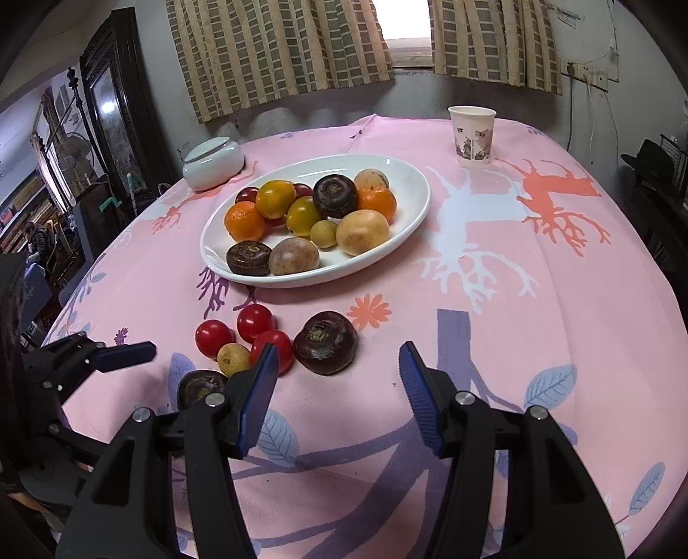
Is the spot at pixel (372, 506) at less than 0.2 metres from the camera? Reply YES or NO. YES.
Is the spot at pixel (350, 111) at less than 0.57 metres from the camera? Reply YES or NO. NO.
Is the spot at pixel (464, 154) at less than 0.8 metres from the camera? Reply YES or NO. YES.
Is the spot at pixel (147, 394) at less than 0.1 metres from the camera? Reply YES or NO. NO.
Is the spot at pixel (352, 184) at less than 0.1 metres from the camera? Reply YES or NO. NO.
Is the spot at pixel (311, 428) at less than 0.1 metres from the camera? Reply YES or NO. NO.
